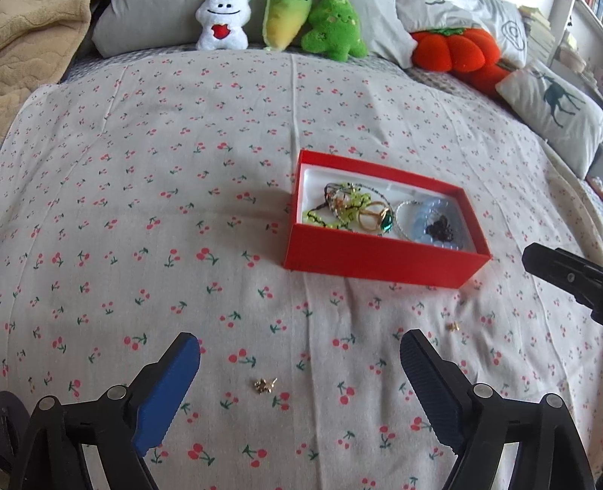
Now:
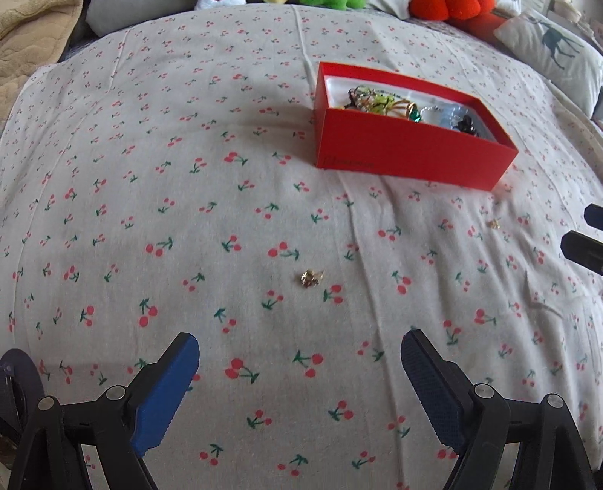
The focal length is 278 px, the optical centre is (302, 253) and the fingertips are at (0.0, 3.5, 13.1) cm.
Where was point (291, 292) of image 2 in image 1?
[245, 395]
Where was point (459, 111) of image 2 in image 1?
[438, 205]
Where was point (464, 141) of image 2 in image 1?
[433, 253]
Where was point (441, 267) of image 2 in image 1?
[387, 378]
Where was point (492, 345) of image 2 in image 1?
[423, 448]
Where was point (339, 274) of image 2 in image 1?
[289, 382]
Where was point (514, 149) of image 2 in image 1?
[485, 253]
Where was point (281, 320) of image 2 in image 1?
[235, 418]
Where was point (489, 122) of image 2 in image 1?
[468, 217]
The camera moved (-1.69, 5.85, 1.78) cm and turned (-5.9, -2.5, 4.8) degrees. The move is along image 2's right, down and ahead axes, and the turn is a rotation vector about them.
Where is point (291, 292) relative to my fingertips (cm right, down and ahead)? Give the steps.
Same point in image 1: (245, 395)
Lens distortion: too large to triangulate
Depth by eye ~ 15.9 cm
Right of the camera = (x - centre x) * depth / focal length = (291 - 302) * 15.9 / 278 = -0.6 cm
Down from the camera = (y - centre y) * depth / focal length = (292 - 253) * 15.9 / 278 = 2.2 cm
From the fingertips = (right, down, depth) - fingertips = (-0.6, 2.2, 15.9) - (0.0, 3.5, 13.1) = (-0.6, -1.3, 2.8) cm
Between the fingers? no
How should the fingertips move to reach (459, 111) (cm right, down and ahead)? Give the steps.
Same point in image 1: (438, 205)
Lens distortion: too large to triangulate
Depth by eye ~ 22.1 cm
Right of the camera ~ 15.8 cm
Down from the camera ~ -14.3 cm
From the fingertips = (right, down, depth) - fingertips = (15.8, -14.3, 22.1) - (0.0, 3.5, 13.1) = (15.8, -17.8, 9.0) cm
Between the fingers? no
